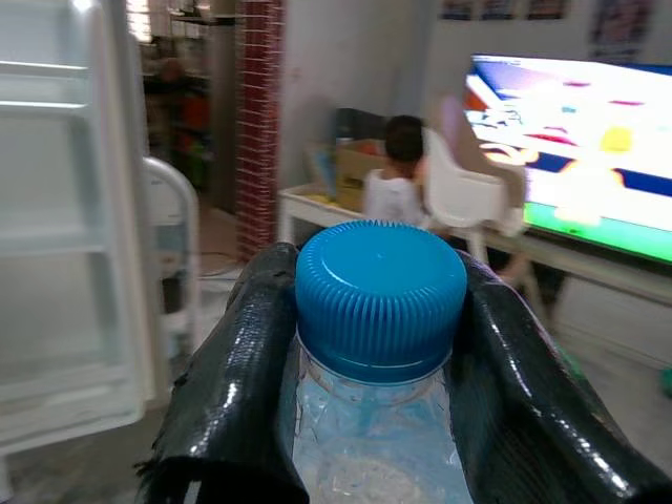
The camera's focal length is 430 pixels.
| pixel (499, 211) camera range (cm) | 119.2 |
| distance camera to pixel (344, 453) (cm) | 9.0 |
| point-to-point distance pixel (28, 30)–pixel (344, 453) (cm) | 70.4 |
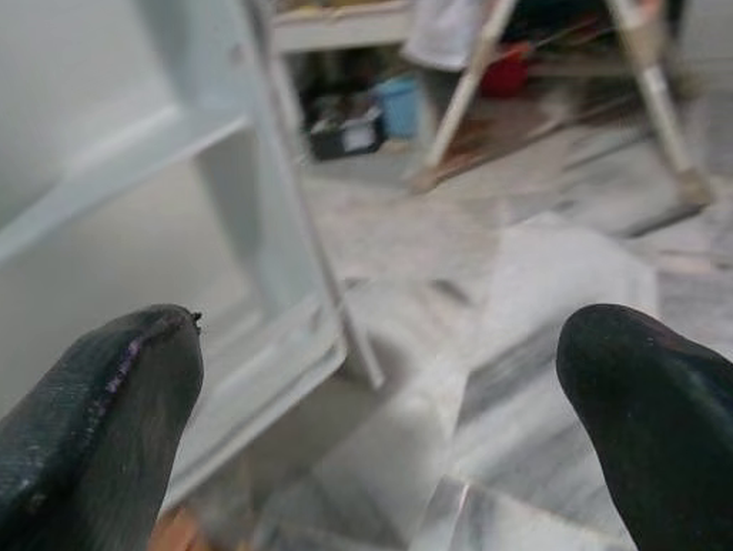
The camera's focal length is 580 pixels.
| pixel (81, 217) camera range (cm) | 46.3 |
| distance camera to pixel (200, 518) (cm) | 90.5 |
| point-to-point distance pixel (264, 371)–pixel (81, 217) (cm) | 30.4 |
